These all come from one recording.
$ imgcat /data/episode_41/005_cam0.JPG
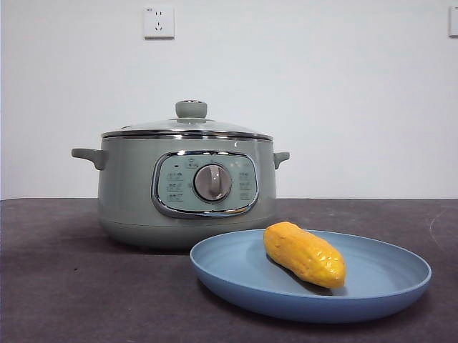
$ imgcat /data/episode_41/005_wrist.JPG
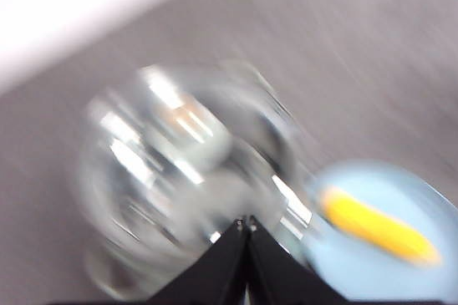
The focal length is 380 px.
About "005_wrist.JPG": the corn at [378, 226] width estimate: 0.043 m
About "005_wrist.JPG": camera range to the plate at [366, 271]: 0.453 m
